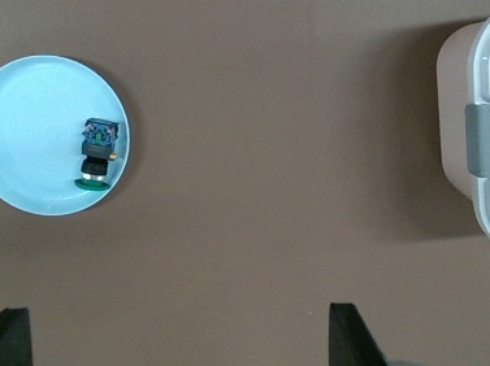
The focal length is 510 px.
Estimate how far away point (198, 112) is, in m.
0.580
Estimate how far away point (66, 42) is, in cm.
56.7
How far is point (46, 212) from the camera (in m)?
0.580
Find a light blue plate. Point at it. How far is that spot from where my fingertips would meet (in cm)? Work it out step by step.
Where the fingertips would meet: pixel (183, 313), depth ≈ 16.4 cm
Light blue plate: pixel (30, 110), depth ≈ 57.7 cm
Forward = object depth - fingertip depth = 57.7 - 16.4 = 41.3 cm
Right of the fingertips ≈ -20.1 cm
Down from the fingertips ≈ -7.7 cm
Distance = √(forward² + right² + down²) = √(41.3² + (-20.1)² + (-7.7)²) = 46.6 cm
